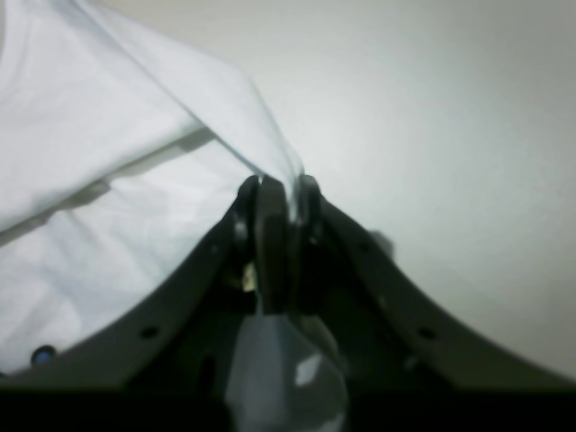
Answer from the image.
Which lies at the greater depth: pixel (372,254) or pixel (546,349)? pixel (546,349)
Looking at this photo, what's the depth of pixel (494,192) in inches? 4.7
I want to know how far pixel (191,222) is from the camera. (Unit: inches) 4.7
